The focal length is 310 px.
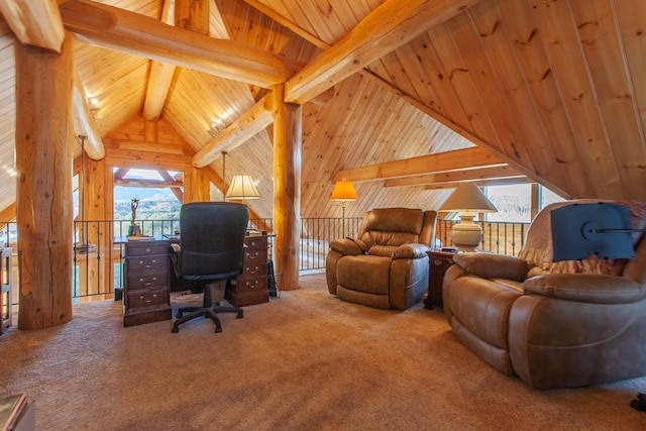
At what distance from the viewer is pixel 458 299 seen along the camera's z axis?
217cm

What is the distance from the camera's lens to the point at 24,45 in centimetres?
242

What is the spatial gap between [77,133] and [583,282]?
649cm

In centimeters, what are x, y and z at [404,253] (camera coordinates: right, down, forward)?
(76, 36, 293)

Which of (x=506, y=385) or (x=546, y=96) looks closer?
(x=506, y=385)

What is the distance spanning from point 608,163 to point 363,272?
6.94 feet

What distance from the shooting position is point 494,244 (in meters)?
8.17

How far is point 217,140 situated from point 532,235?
5484mm

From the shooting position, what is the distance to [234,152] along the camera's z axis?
7137 mm

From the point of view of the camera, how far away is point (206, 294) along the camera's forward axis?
8.76 ft

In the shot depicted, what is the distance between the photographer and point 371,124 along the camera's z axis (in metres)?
5.38

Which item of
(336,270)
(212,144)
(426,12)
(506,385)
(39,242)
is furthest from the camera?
(212,144)

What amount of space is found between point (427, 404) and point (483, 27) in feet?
8.09

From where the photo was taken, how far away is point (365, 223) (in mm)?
3859

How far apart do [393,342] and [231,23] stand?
4.22m

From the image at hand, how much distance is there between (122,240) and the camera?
288 centimetres

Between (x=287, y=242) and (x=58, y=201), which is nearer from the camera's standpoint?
(x=58, y=201)

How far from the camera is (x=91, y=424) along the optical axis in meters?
1.39

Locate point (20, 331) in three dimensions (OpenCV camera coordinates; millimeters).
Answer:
(-2365, 908, 2432)

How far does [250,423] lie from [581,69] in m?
2.81

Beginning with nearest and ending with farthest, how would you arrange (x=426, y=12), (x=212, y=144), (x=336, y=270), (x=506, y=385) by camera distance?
(x=506, y=385)
(x=426, y=12)
(x=336, y=270)
(x=212, y=144)

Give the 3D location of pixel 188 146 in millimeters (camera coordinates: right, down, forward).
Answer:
(-3644, -1856, 8406)

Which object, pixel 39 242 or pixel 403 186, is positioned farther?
pixel 403 186
